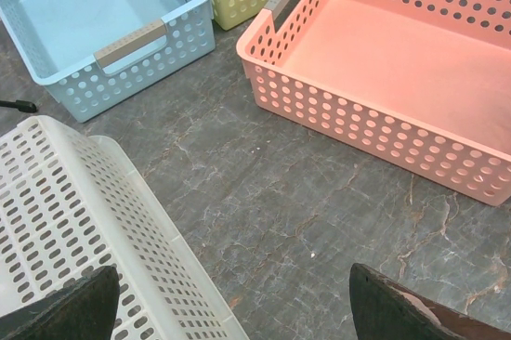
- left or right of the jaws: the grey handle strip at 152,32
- Relative to my fingers, the grey handle strip at 152,32 is on my left.
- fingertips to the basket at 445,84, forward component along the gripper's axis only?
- In the pointing direction, the distance still to close between the jaws and the basket at 445,84 is 31.0 cm.
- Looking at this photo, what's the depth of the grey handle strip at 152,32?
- The camera's distance to the grey handle strip at 152,32 comes out to 41.1 cm.
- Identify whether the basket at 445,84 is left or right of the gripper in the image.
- With respect to the fingers, the basket at 445,84 is located on the right.
